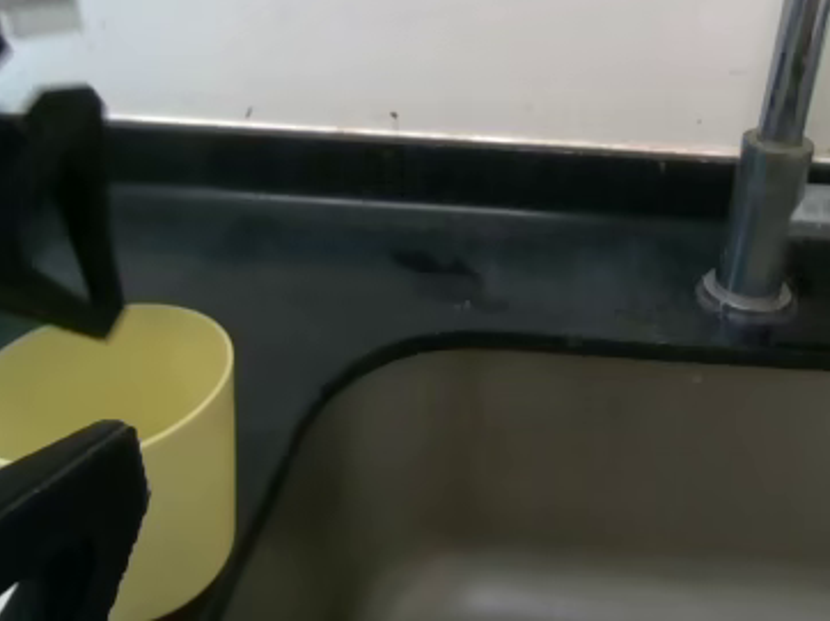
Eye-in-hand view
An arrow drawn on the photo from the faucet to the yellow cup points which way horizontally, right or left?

Left.

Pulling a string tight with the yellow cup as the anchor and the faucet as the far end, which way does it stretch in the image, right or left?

Right.

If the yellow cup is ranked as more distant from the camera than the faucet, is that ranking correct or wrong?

Wrong.

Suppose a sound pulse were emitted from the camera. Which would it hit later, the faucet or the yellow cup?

The faucet.

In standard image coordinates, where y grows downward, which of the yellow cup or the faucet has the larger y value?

The yellow cup.

